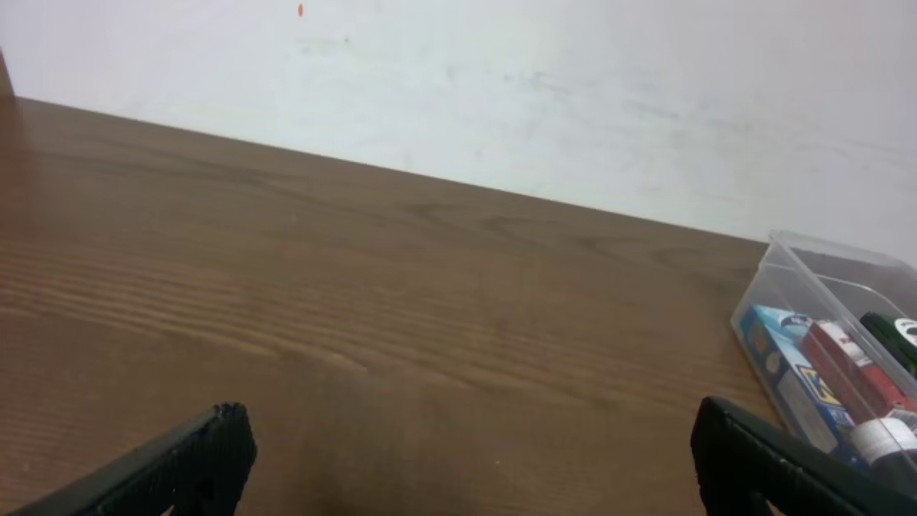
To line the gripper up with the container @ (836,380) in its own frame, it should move 27.4 centimetres to the right and 15.6 centimetres down.
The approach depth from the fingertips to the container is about 19.4 centimetres.
